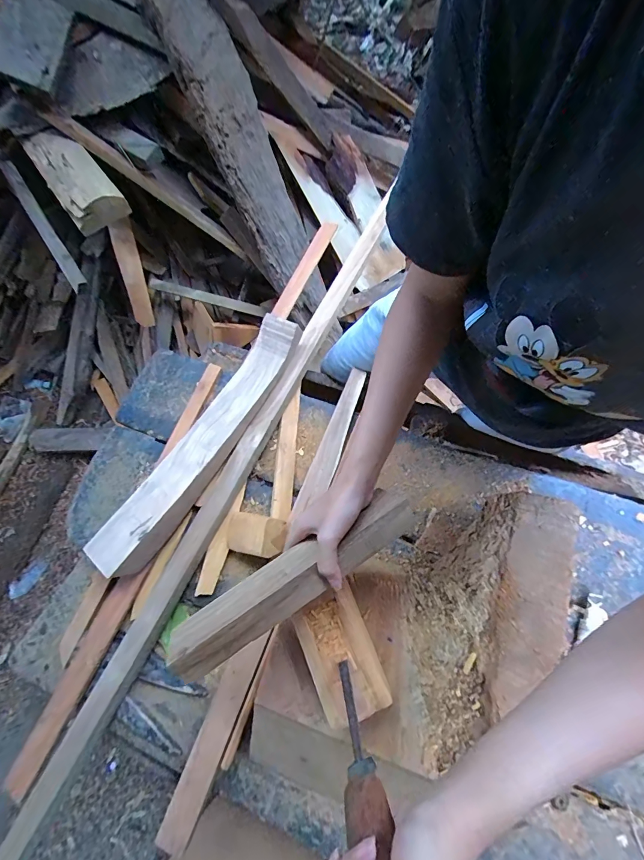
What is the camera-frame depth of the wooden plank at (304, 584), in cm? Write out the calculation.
Edge pixels: (168, 665), (408, 504)
Actual span across the line of sight ≈ 29.6 cm
Span in pixels = √((408 - 168)² + (665 - 504)²) = 289 px
Focal length ≈ 370 px
Distance = focal length × actual span / span in pixels = 370 × 29.6 / 289 = 37.9 cm
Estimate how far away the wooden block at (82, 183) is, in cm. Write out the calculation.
Edge pixels: (40, 132), (109, 226)
Actual span across the line of sight ≈ 26.1 cm
Span in pixels = √((109 - 40)² + (226 - 132)²) = 117 px
Distance = focal length × actual span / span in pixels = 370 × 26.1 / 117 = 82.5 cm
